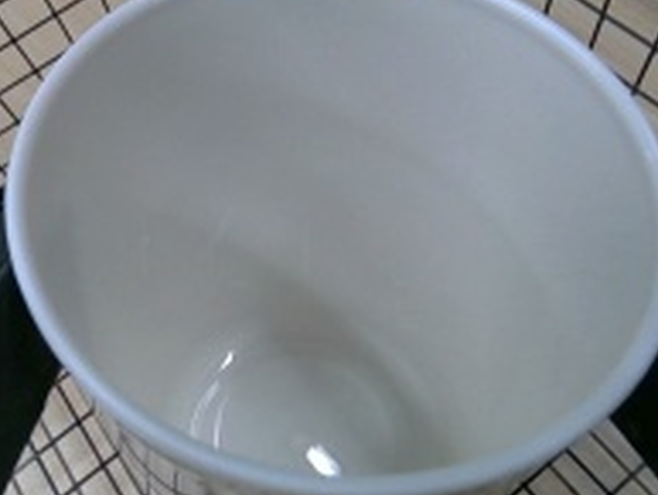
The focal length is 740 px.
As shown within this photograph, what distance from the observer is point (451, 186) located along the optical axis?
0.103 meters

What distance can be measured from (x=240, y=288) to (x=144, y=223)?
0.124ft

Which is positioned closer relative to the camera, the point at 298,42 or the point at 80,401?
the point at 298,42

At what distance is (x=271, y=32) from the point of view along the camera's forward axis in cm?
9.2

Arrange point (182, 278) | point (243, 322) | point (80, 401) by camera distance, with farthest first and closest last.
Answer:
point (80, 401), point (243, 322), point (182, 278)

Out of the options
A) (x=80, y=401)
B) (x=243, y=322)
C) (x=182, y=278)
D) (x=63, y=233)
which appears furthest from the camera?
(x=80, y=401)

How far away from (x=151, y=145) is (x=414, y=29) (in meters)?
0.036

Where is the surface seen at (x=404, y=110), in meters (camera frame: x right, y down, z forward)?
(0.010, -0.018, 0.099)

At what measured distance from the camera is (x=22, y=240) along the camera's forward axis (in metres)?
0.069

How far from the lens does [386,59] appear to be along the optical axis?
9.5cm

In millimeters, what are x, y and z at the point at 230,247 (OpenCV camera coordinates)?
(-17, 0, 123)

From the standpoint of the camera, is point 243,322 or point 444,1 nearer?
point 444,1

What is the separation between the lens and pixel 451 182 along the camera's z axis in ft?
0.336

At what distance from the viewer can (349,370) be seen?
14.7 centimetres

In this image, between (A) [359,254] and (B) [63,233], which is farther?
(A) [359,254]

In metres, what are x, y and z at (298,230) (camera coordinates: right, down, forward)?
(-0.005, -0.003, 0.125)

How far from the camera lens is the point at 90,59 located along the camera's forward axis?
0.262 feet

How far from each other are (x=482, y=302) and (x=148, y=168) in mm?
51

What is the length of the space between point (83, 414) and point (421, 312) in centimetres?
10.7

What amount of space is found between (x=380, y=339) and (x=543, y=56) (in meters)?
0.070

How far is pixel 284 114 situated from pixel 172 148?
1.6 centimetres

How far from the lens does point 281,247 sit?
0.421ft

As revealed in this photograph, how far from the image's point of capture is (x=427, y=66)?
94 millimetres
